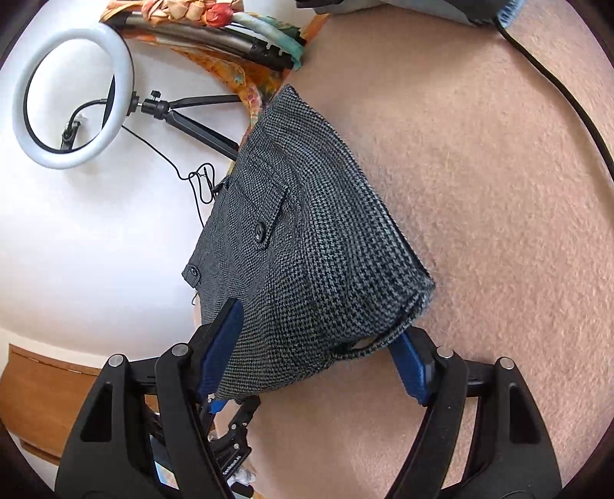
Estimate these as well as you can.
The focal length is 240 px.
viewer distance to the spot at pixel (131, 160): 34.7cm
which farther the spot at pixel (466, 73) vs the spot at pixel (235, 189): The spot at pixel (235, 189)
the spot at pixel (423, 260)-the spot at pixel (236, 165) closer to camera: The spot at pixel (423, 260)
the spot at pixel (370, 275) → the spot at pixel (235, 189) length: 19.3cm
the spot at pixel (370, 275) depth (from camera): 9.1cm
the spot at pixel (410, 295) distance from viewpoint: 8.1cm
